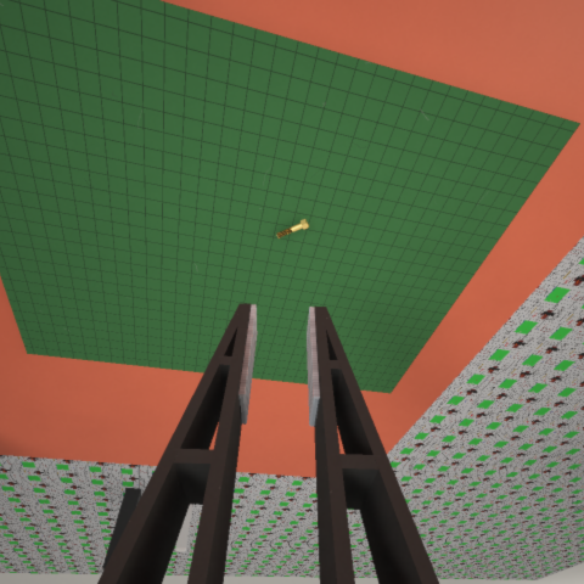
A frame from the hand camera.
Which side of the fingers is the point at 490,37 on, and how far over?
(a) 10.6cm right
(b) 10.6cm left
(a) 10.6cm right
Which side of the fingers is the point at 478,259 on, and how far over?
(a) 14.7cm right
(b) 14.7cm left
(a) 14.7cm right
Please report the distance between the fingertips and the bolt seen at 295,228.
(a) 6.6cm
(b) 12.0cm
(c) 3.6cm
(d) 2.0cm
(b) 12.0cm
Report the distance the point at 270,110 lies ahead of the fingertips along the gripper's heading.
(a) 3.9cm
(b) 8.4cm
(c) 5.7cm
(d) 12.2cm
(d) 12.2cm
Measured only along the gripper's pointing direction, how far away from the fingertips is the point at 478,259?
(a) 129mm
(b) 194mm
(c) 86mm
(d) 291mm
(a) 129mm
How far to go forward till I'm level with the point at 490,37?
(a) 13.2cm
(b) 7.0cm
(a) 13.2cm
